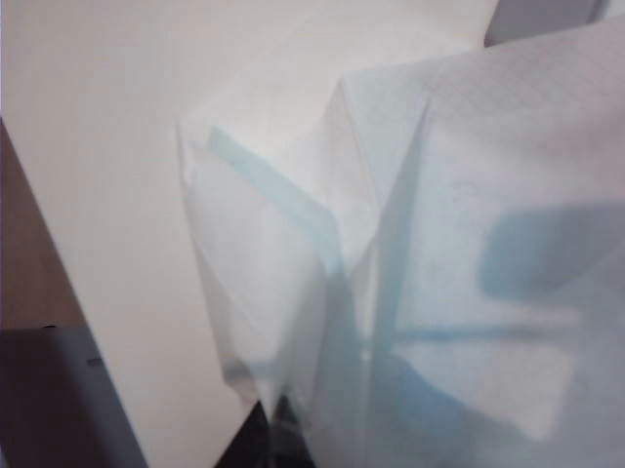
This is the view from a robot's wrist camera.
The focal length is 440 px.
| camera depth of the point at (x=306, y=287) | 0.16 meters |
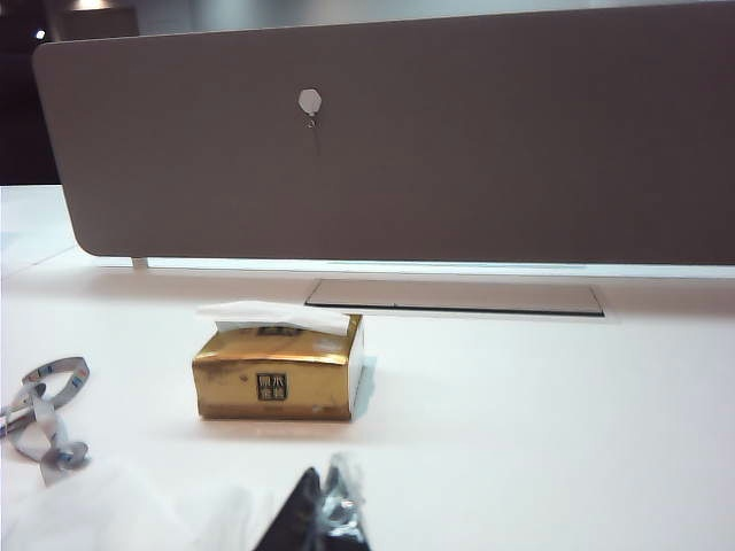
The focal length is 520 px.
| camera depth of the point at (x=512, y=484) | 0.37 meters |
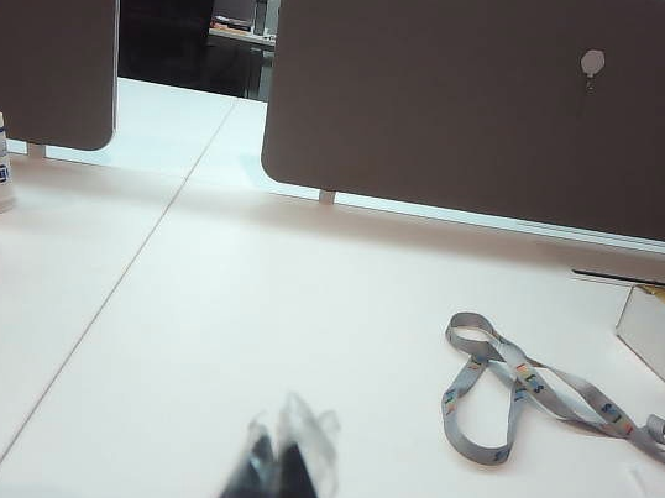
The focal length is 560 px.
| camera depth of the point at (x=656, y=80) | 0.74 meters |
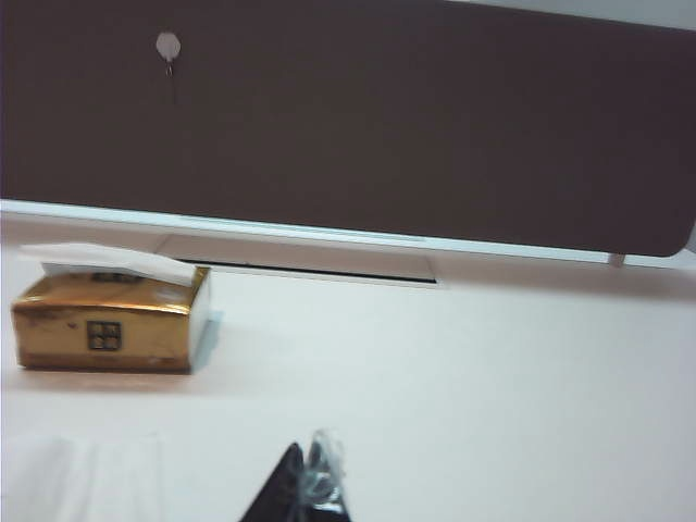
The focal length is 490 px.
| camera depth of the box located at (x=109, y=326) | 0.40 meters |
